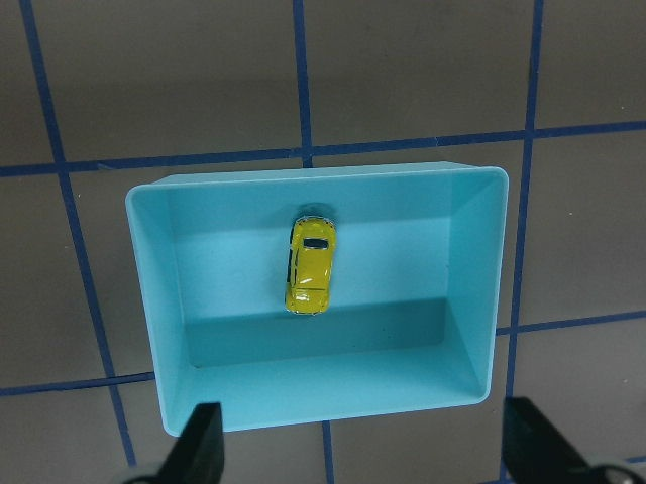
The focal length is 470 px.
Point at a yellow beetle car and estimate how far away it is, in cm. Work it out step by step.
Pixel: (313, 241)
Opposite edges: (305, 314), (315, 217)
Span in the image = sqrt((315 - 305)**2 + (314 - 217)**2) = 98 px
True span ~ 10.8 cm
Depth = focal length * true span / span in the image = 470 * 10.8 / 98 = 51.8 cm
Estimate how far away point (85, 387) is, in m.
0.53
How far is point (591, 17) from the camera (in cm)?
47.4
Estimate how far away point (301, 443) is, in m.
0.58
